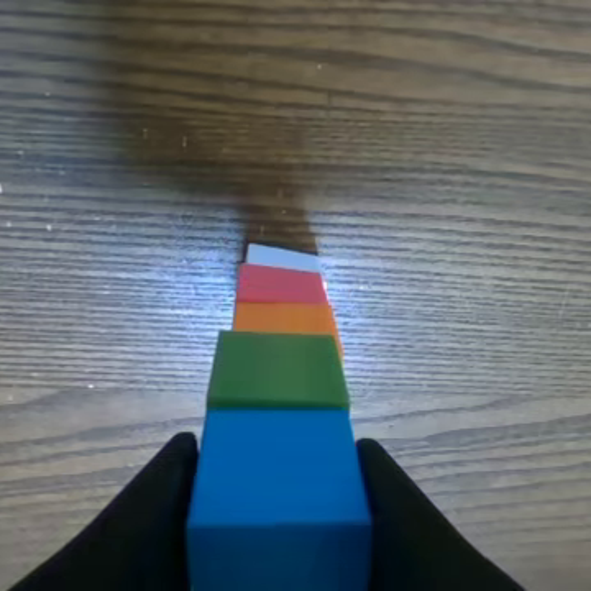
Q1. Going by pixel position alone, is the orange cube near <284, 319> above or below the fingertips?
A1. The orange cube near <284, 319> appears above the fingertips in the photo.

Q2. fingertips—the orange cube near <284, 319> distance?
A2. Around 4.4 cm to the orange cube near <284, 319>.

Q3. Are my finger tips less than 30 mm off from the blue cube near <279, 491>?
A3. Yep

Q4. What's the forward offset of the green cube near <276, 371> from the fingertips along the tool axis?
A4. About 1.3 cm.

